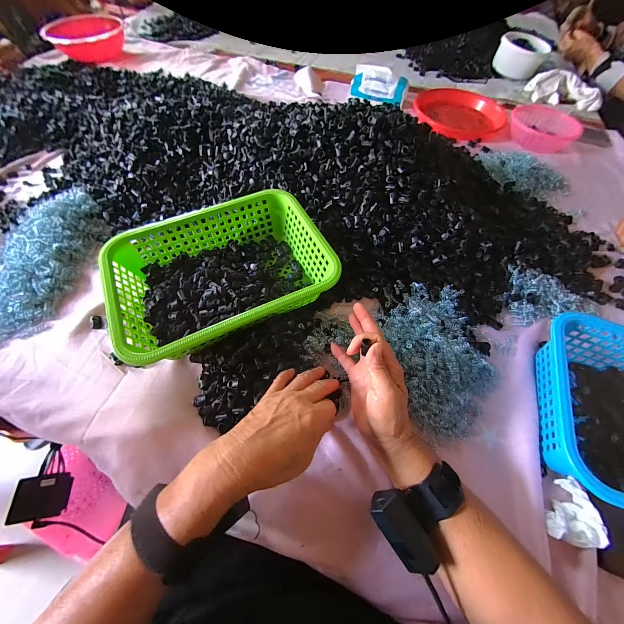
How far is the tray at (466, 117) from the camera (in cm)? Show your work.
Edges: (412, 106), (508, 124)
Real size ≈ 27.7 cm
Size in the image = √((508 - 412)² + (124 - 106)²) = 98 px
Focal length ≈ 260 px
Distance = focal length · real size / size in the image = 260 · 27.7 / 98 = 73.5 cm
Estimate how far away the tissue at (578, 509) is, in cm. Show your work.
Edges: (573, 478), (573, 546)
Real size ≈ 7.6 cm
Size in the image = 546 - 478 = 68 px
Distance = focal length · real size / size in the image = 260 · 7.6 / 68 = 29.1 cm
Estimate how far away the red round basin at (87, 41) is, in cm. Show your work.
Edges: (40, 36), (124, 36)
Real size ≈ 27.8 cm
Size in the image = 124 - 40 = 84 px
Distance = focal length · real size / size in the image = 260 · 27.8 / 84 = 86.0 cm
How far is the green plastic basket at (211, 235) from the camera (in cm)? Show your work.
Edges: (106, 326), (338, 256)
Real size ≈ 36.9 cm
Size in the image = √((338 - 106)² + (326 - 256)²) = 242 px
Distance = focal length · real size / size in the image = 260 · 36.9 / 242 = 39.6 cm
